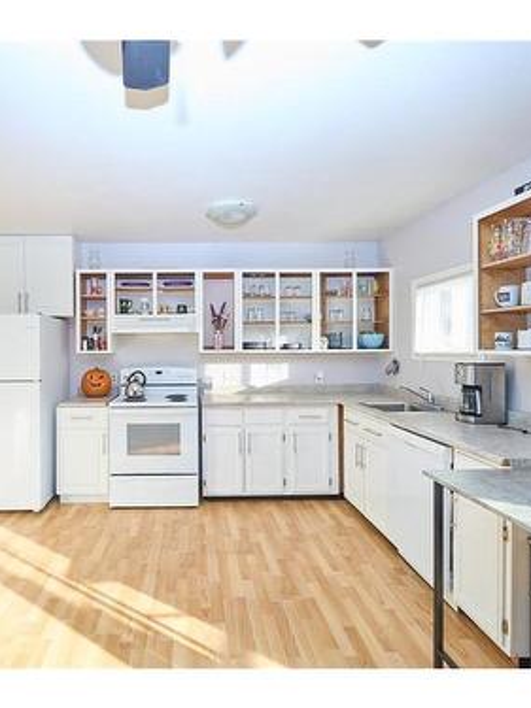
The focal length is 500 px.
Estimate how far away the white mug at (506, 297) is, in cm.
256.3
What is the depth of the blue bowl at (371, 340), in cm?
461.3
